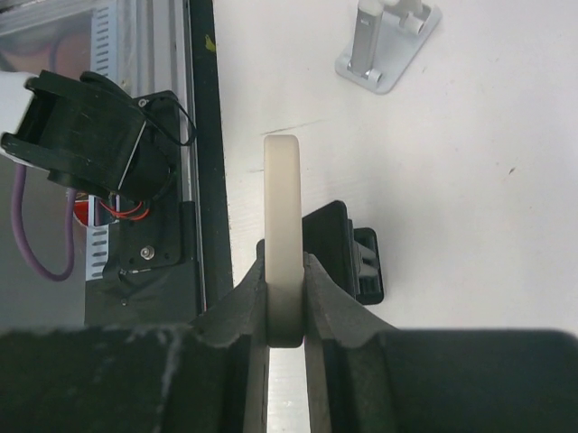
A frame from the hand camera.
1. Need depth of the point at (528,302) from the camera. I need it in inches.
11.5
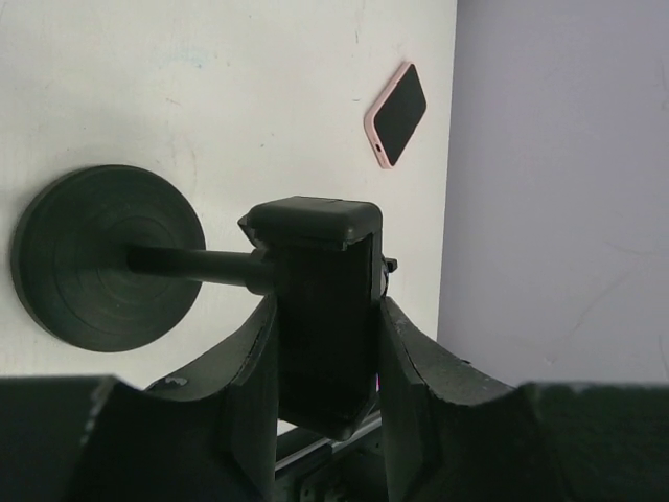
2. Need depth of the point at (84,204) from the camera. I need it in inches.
8.8
